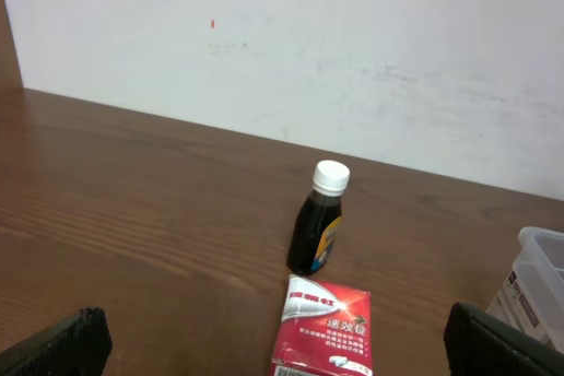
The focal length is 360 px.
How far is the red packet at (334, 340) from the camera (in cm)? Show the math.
True size ≈ 6.4 cm
Endpoints: (280, 328), (370, 348)
Apparent size = √((370 - 280)² + (348 - 328)²) = 92 px
Distance = focal length × true size / apparent size = 360 × 6.4 / 92 = 25.0 cm
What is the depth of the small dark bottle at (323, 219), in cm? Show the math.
True size ≈ 3.7 cm
Endpoints: (299, 212), (338, 224)
Apparent size = √((338 - 299)² + (224 - 212)²) = 41 px
Distance = focal length × true size / apparent size = 360 × 3.7 / 41 = 32.5 cm
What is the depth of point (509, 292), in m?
0.30
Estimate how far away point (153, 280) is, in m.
0.32
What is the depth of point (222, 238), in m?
0.38
